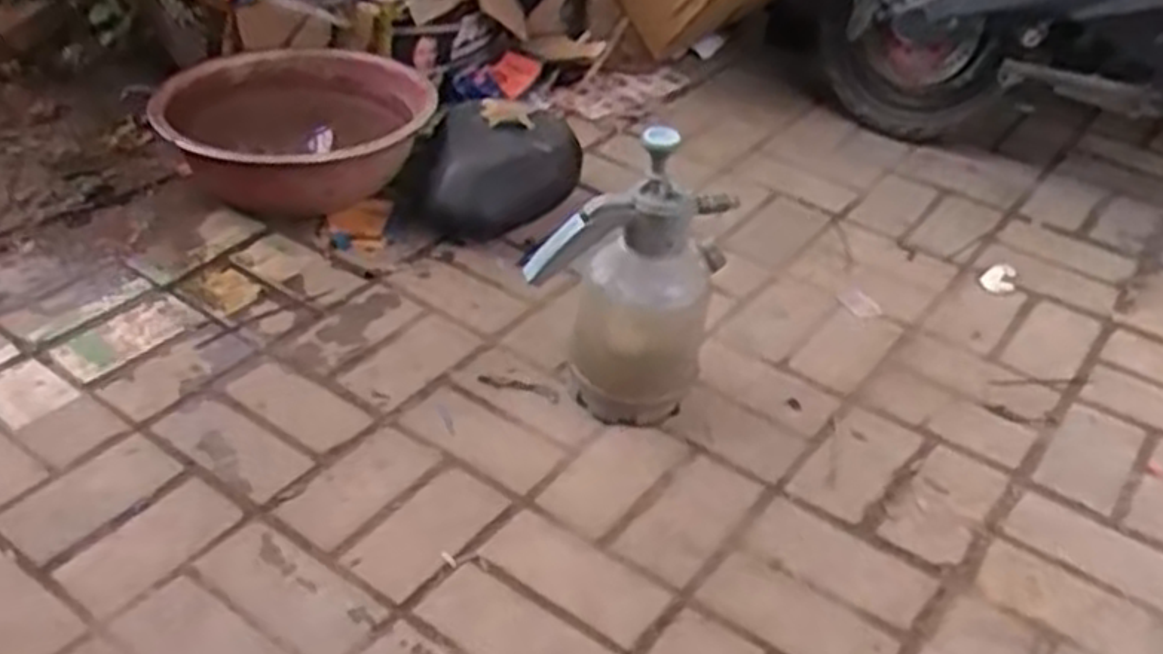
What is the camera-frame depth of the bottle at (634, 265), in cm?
118.1
